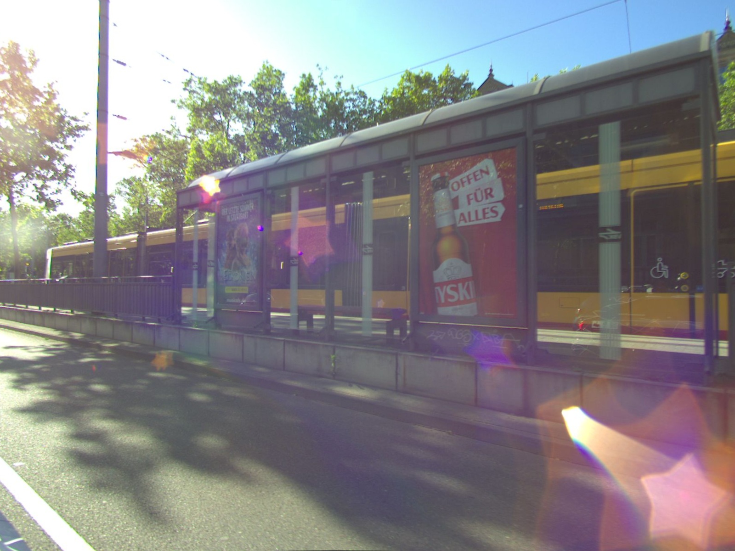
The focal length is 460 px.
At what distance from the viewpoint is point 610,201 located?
424 centimetres

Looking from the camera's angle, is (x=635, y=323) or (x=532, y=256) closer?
(x=532, y=256)

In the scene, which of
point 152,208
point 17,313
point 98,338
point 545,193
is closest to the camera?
point 545,193

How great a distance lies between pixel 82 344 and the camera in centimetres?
955

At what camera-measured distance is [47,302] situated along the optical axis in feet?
44.0

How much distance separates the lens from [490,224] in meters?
4.88

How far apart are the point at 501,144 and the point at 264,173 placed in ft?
12.7

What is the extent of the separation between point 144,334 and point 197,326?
196 centimetres

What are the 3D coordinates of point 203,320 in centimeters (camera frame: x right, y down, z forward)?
(-298, 79, 815)

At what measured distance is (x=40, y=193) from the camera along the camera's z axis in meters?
18.1

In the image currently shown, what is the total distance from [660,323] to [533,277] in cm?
379

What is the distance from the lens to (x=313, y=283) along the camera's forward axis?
11704mm

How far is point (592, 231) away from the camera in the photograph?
14.0 feet

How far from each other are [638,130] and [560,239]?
234cm

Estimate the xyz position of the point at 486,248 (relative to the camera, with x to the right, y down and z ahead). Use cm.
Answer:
(124, -27, 487)

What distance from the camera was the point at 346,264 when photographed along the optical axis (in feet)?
36.2

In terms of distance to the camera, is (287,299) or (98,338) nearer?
(287,299)

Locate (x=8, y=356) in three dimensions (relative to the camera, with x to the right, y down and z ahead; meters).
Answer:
(-6.63, 1.44, 8.08)

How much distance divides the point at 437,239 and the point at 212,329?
4.44 m

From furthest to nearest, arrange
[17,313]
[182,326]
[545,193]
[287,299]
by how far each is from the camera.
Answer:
[17,313]
[182,326]
[287,299]
[545,193]

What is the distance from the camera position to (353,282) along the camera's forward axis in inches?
431

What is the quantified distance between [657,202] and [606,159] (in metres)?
3.75
